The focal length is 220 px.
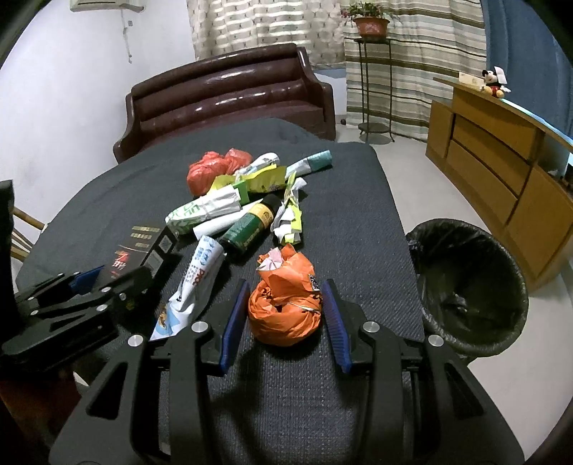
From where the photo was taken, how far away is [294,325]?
9.7 centimetres

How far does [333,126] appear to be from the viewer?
1.649m

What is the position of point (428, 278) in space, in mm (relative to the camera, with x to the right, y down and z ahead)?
(249, 82, 327)

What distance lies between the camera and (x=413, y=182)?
1224 mm

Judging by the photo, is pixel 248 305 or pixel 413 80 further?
pixel 413 80

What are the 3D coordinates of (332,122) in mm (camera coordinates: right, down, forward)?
(371, -899, 1626)

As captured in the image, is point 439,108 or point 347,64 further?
point 347,64

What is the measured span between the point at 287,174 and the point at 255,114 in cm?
166.4

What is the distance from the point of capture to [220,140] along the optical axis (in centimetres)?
46.2

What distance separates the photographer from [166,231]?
164 millimetres

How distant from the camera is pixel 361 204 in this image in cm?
20.4

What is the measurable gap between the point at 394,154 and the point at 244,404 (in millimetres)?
1820

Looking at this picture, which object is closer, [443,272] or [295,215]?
[295,215]

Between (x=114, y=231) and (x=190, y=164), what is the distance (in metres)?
0.179

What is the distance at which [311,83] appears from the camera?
1.601 metres

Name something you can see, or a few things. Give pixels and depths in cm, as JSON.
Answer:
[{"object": "cigarette box", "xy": [143, 250], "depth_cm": 14.5}, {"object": "green can", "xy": [251, 225], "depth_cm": 17.8}, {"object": "orange bag", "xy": [285, 308], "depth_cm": 10.2}, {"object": "bin", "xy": [469, 286], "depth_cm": 29.9}, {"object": "desk", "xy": [358, 215], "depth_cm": 19.3}]

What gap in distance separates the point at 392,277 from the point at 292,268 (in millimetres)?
78

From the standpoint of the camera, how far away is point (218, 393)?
95 millimetres
